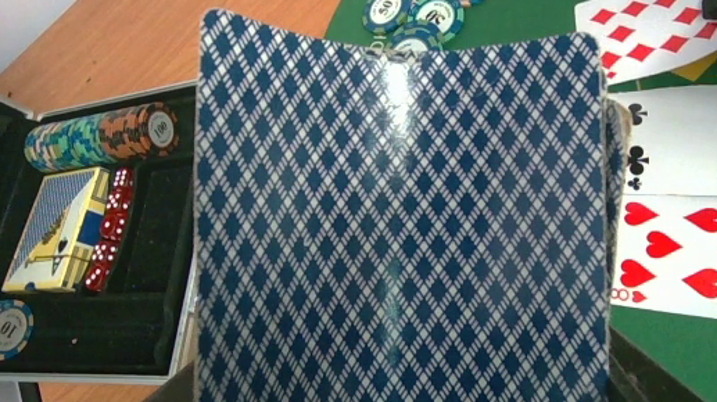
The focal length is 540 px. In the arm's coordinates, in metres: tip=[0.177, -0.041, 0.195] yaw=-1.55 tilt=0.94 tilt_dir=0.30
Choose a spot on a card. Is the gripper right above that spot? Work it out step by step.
Card: pixel (716, 258)
Going straight down, the gripper lands at: (419, 341)
Gap right in the image: about 0.075 m
Gap up in the image: about 0.049 m
Image right, in the arm's axes = (cos(yaw), sin(yaw)) = (cos(-1.55), sin(-1.55)) = (0.021, -1.000)
Image up, in the arm's axes = (-sin(yaw), cos(yaw)) = (1.000, 0.021)
Move = gap right * image right + gap up * image up = 0.075 * (0.021, -1.000) + 0.049 * (1.000, 0.021) = (0.051, -0.074) m
Goal = tip + move = (0.177, -0.041) + (0.051, -0.074) = (0.228, -0.115) m
Distance to move = sqrt(0.051^2 + (-0.074)^2) = 0.090 m
Lined up (within 0.02 m)? 0.090 >= 0.02, so no
